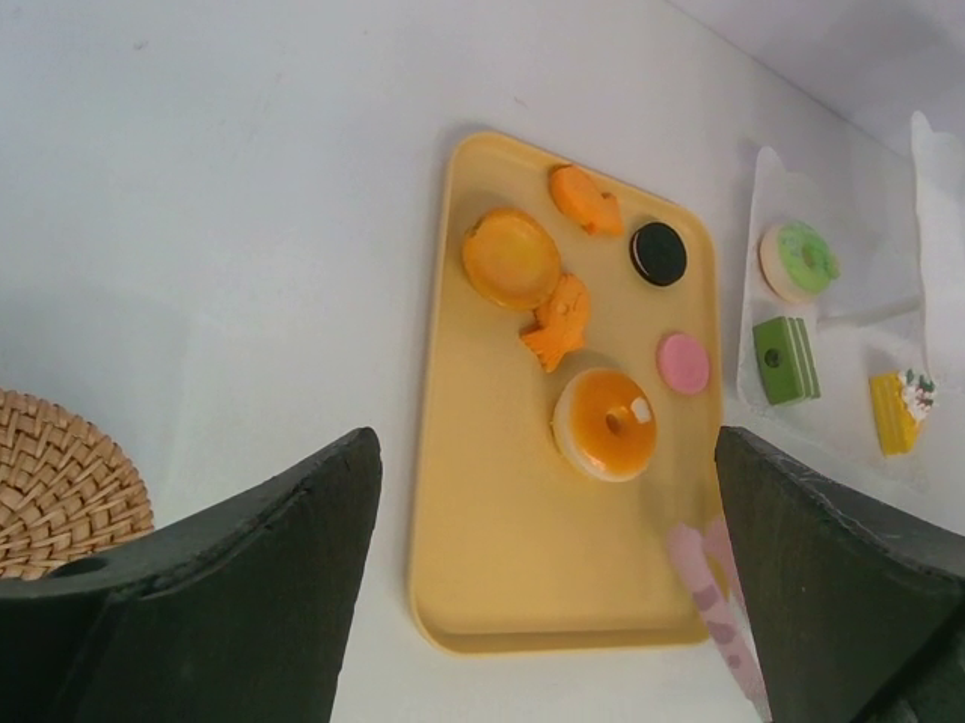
> Between the orange donut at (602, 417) and the pink round at (682, 354), which object is the farther one from the gripper's fingertips?
A: the pink round
B: the orange donut
A
> If the orange donut were slid to the black round at (661, 259), which way would it move in the image, down or up?
A: up
B: down
A
> Do the jaws appear to the right of the black round at (661, 259)?
A: No
B: Yes
A
